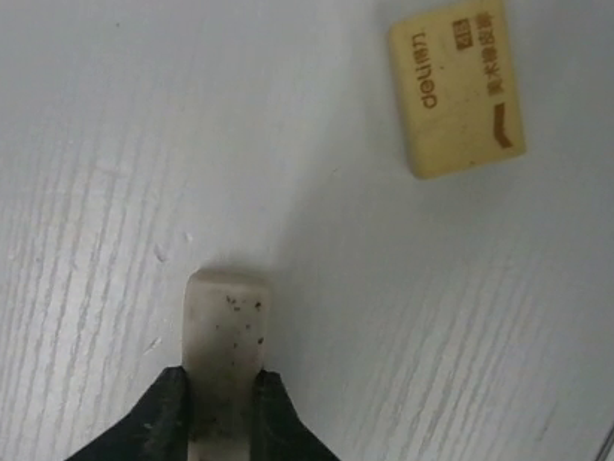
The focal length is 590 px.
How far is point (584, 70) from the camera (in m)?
0.12
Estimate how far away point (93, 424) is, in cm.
15.6
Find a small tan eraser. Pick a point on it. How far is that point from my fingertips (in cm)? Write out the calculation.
Where the fingertips would meet: pixel (218, 383), depth ~ 14.9 cm
Small tan eraser: pixel (452, 64), depth ~ 11.4 cm
Ahead = object depth - fingertip depth = 11.4 - 14.9 = -3.5 cm
Right of the fingertips ~ 4.7 cm
Down from the fingertips ~ -6.7 cm
Total distance = sqrt(ahead**2 + right**2 + down**2) = sqrt((-3.5)**2 + 4.7**2 + (-6.7)**2) = 8.9 cm
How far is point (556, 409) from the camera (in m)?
0.14
